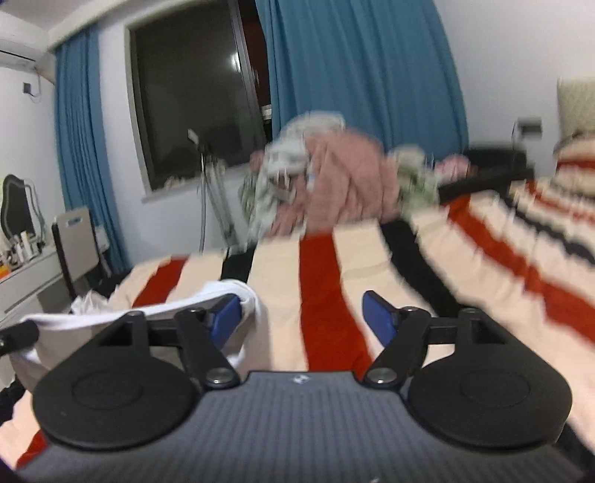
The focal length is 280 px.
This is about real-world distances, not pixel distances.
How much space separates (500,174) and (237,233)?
1540 millimetres

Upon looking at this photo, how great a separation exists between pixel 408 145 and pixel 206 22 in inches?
69.58

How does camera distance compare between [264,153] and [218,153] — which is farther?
[218,153]

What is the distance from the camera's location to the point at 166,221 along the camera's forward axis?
71.30 inches

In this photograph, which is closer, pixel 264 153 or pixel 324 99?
pixel 264 153

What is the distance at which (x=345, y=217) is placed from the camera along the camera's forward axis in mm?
1165

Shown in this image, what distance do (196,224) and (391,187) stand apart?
1292 mm

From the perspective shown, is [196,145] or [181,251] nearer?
[196,145]

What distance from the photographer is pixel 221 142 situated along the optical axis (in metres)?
1.820

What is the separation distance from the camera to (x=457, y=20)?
1291 mm

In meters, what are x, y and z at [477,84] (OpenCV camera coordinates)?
(1.195, -1.000, 1.419)

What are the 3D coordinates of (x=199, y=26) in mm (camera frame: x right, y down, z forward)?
(-777, -1545, 1564)

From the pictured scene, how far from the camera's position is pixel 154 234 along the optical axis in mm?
1825

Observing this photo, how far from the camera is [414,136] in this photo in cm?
172.5

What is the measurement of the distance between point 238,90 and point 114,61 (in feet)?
3.655

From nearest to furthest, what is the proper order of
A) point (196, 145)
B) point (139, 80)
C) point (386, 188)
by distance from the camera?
point (386, 188) < point (196, 145) < point (139, 80)

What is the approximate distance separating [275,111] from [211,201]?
676mm

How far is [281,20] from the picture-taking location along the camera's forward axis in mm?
1451

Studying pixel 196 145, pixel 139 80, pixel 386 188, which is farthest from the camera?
pixel 139 80

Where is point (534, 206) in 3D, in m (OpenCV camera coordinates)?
(0.677, -0.070, 0.597)

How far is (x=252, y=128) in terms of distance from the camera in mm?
1816

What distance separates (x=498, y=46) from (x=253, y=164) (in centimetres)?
168.4

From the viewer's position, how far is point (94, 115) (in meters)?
1.521
